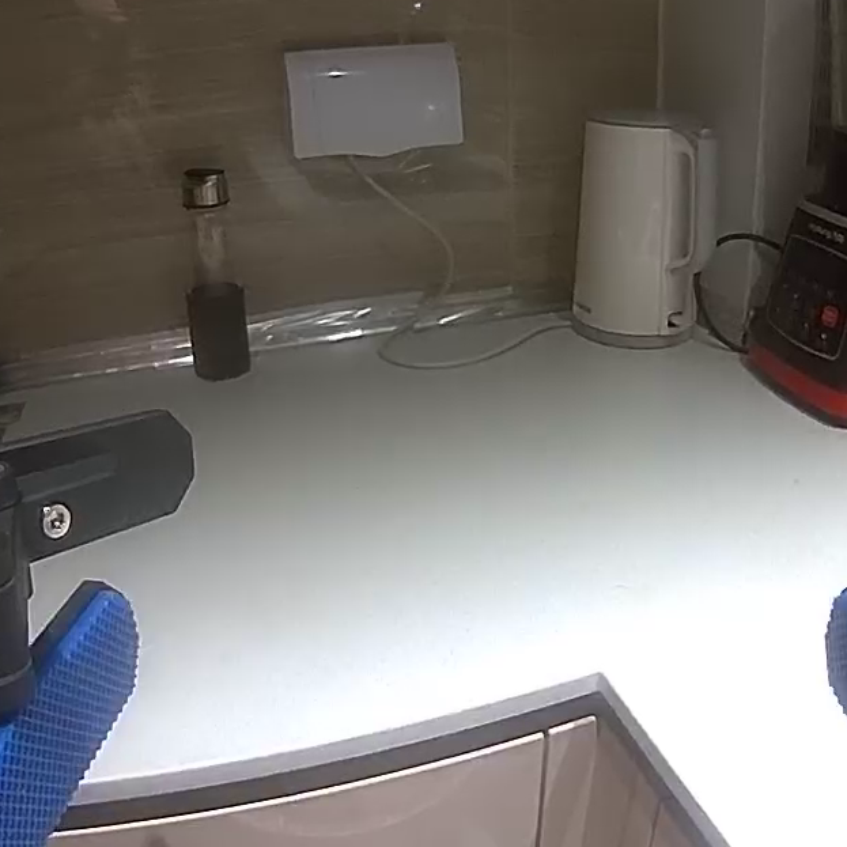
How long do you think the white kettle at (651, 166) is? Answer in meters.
0.261 meters
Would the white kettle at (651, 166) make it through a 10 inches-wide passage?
yep
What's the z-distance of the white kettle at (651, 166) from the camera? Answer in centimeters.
85.7 centimeters
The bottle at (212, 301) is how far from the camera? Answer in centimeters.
84.3 centimeters
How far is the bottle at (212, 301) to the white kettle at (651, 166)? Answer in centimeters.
48.2 centimeters
